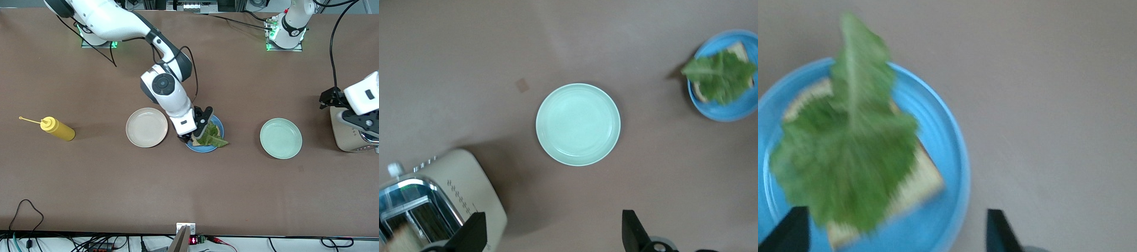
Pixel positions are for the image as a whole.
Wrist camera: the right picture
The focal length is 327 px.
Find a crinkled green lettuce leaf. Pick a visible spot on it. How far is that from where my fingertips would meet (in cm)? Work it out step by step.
Where the fingertips would meet: at (900, 218), depth ≈ 16.4 cm
Crinkled green lettuce leaf: at (848, 158), depth ≈ 26.1 cm
Ahead = object depth − fingertip depth = 26.1 − 16.4 = 9.7 cm
Right of the fingertips ≈ -4.8 cm
Down from the fingertips ≈ -1.3 cm
Total distance = √(ahead² + right² + down²) = √(9.7² + (-4.8)² + (-1.3)²) = 10.9 cm
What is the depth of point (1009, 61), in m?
0.309
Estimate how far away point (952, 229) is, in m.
0.264
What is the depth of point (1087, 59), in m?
0.307
